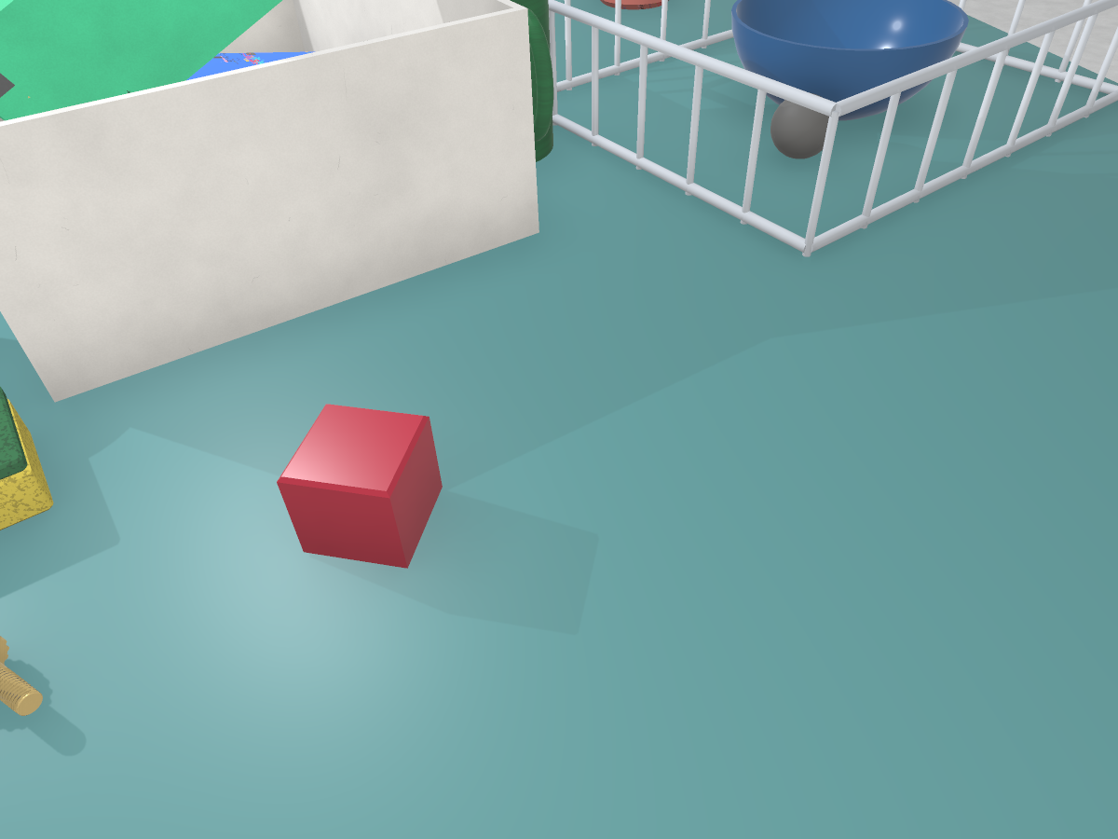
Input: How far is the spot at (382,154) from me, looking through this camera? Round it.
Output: 39 cm
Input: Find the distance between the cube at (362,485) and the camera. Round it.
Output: 27 cm
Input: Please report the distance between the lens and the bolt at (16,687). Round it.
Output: 25 cm
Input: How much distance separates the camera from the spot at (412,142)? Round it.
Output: 39 cm
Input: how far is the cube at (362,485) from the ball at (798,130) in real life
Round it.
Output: 37 cm
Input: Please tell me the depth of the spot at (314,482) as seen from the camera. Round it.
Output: 27 cm
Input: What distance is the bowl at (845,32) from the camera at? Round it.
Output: 62 cm
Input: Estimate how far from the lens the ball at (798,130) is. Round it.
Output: 50 cm
